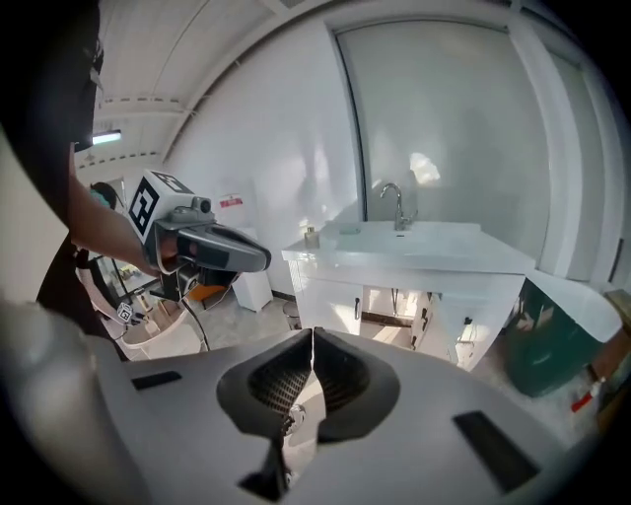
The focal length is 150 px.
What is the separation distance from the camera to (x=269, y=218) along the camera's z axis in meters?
1.266

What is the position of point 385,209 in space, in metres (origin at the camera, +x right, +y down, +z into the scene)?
(0.472, -0.296, 0.931)

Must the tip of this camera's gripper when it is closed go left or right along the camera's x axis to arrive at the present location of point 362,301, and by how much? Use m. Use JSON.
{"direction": "right", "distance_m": 0.197}

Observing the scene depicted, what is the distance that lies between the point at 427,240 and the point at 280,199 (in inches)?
40.88

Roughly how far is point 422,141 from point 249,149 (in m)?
1.343

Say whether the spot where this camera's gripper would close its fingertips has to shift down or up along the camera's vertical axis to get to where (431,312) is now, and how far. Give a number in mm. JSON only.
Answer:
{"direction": "down", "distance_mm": 160}

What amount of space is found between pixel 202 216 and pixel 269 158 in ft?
3.806

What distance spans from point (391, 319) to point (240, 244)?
1162 millimetres

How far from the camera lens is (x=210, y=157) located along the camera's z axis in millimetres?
1391

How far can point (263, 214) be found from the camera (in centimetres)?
128.2

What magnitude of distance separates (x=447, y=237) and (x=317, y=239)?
2.006 ft

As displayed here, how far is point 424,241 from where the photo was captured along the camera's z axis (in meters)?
0.565

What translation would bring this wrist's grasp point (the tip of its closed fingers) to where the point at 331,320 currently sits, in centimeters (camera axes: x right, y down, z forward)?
(8.5, 27.8, 59.4)

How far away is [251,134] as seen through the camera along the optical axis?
1045 millimetres

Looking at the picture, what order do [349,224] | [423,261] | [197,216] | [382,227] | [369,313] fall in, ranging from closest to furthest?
[197,216], [423,261], [382,227], [349,224], [369,313]

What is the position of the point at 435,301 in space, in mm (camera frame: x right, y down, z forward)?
(422, 170, 431)

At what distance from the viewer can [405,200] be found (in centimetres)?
85.4

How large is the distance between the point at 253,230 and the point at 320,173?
833mm

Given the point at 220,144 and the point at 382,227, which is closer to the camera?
the point at 382,227

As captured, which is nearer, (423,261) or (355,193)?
(423,261)

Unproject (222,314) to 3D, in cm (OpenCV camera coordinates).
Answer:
(-105.1, 68.1, 144.2)

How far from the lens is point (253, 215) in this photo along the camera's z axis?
1.346 m

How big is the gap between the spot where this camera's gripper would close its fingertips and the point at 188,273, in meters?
0.173

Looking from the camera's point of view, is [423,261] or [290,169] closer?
[423,261]

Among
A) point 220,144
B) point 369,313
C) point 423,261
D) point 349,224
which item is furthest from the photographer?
point 220,144

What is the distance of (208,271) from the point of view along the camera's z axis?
0.576ft

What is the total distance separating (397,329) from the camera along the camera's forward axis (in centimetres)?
79.3
